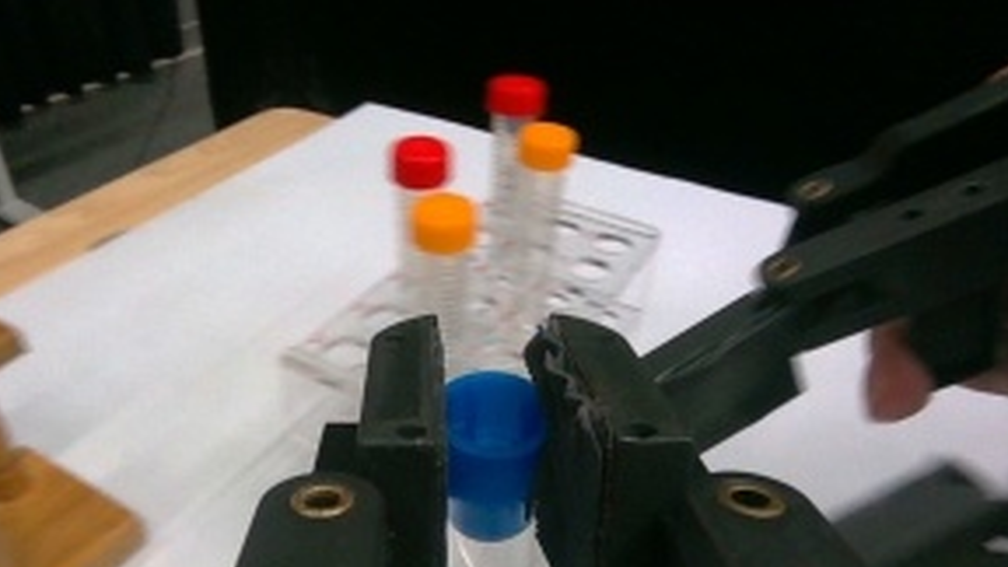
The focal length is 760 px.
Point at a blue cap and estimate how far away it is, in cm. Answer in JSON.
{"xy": [495, 414], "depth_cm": 9.2}
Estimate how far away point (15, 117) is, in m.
2.125
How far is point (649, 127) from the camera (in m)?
1.013
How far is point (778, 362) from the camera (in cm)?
14.6
